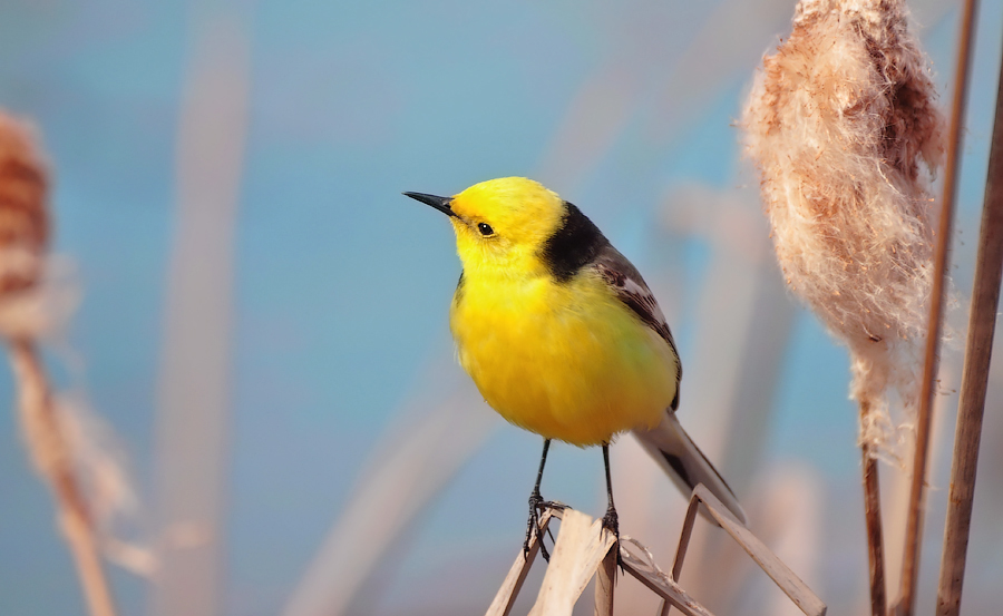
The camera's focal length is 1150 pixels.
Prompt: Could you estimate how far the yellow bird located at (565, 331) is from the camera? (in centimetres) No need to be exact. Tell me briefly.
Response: The range from the camera to the yellow bird located at (565, 331) is 25 cm.

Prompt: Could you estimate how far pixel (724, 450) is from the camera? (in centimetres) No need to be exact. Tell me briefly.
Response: The range from the camera to pixel (724, 450) is 31 cm.

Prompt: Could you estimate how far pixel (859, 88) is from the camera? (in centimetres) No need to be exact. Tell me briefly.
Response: The range from the camera to pixel (859, 88) is 22 cm.

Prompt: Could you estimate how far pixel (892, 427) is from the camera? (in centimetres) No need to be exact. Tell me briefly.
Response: The range from the camera to pixel (892, 427) is 23 cm.

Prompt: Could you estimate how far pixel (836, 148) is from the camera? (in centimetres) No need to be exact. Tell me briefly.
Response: The range from the camera to pixel (836, 148) is 22 cm.

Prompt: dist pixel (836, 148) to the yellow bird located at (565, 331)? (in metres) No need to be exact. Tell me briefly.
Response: Pixel (836, 148) and the yellow bird located at (565, 331) sit about 0.07 m from each other.

